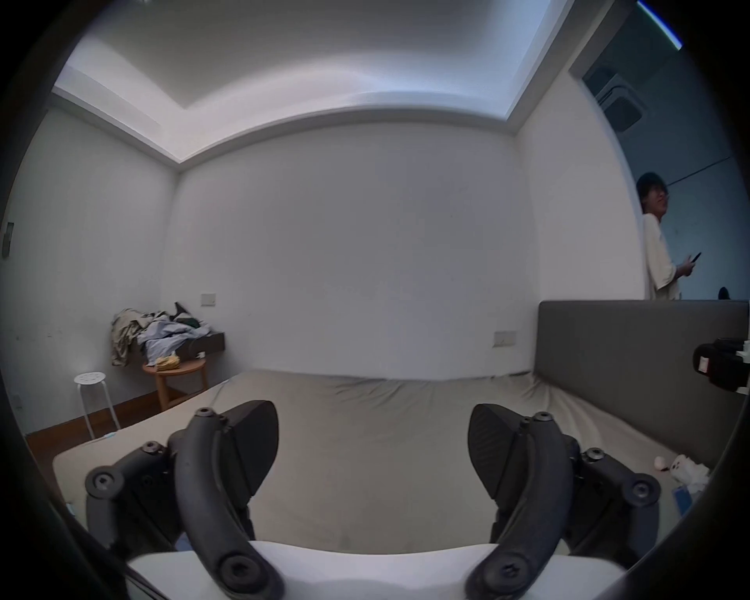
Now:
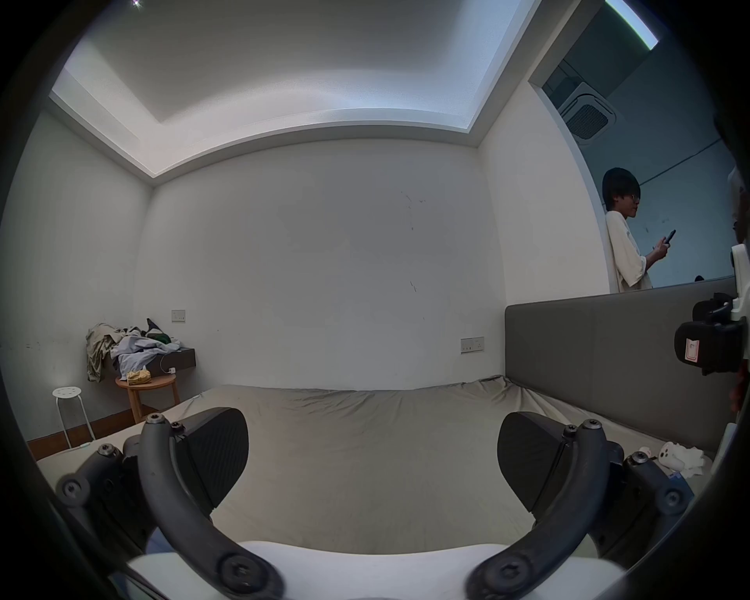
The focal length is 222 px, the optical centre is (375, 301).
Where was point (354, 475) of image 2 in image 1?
[390, 467]
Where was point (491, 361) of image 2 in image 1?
[521, 356]
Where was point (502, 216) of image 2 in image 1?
[540, 209]
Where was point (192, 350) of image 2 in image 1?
[222, 334]
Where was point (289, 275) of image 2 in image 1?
[324, 261]
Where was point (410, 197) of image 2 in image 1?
[448, 184]
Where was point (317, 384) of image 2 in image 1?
[349, 371]
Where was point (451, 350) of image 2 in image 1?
[483, 343]
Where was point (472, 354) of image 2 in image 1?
[504, 347]
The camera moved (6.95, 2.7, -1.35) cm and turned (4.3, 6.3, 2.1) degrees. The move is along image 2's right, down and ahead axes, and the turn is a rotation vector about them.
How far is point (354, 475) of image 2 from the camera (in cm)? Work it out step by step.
Match in image 1: (390, 467)
Lens distortion: too large to triangulate
Depth by eye ≈ 52.6 cm
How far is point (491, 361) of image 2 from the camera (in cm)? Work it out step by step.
Match in image 1: (521, 356)
Lens distortion: too large to triangulate
Depth by eye ≈ 135.8 cm
